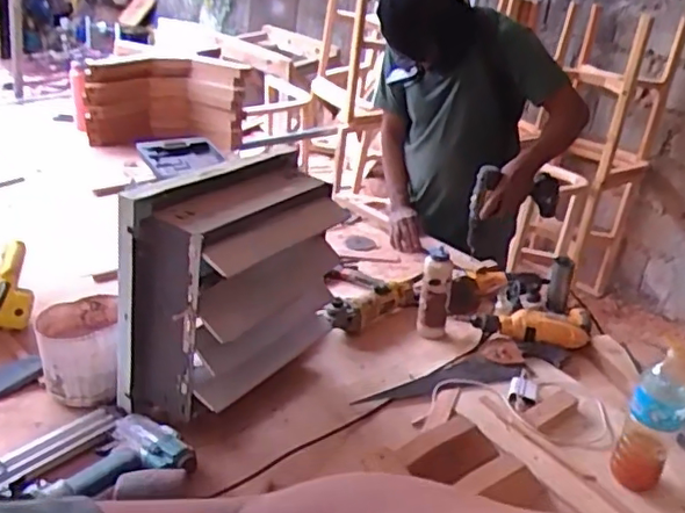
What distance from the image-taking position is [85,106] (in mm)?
2522

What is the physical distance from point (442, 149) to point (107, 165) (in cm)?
126.1

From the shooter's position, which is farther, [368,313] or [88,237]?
[88,237]

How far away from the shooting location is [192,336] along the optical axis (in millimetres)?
1002

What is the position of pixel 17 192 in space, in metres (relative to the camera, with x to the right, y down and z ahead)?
(-0.950, -0.189, 1.932)

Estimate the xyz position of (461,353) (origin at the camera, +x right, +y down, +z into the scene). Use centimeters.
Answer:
(26.4, 21.5, 146.2)

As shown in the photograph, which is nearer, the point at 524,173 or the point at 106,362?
the point at 106,362

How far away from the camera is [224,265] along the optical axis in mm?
951

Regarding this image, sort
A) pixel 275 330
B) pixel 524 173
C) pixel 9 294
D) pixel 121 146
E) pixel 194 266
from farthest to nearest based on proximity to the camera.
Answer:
pixel 121 146 → pixel 524 173 → pixel 9 294 → pixel 275 330 → pixel 194 266

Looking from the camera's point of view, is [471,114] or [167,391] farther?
[471,114]

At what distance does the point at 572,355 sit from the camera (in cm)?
146.3

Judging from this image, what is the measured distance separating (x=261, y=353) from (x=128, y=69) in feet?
5.161

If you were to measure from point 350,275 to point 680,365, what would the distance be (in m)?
0.866

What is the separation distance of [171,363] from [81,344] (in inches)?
6.56

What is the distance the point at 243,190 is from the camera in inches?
41.73

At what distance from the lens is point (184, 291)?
96.9 cm

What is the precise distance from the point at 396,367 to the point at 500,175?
617 millimetres

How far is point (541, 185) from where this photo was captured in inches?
68.16

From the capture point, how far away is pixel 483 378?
1.340 m

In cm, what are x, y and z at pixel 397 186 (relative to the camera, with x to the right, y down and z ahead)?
(17.3, -22.1, 207.2)

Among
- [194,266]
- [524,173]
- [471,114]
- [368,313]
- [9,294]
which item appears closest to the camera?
[194,266]

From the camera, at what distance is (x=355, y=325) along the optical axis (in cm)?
145.3

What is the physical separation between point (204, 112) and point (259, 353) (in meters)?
1.880
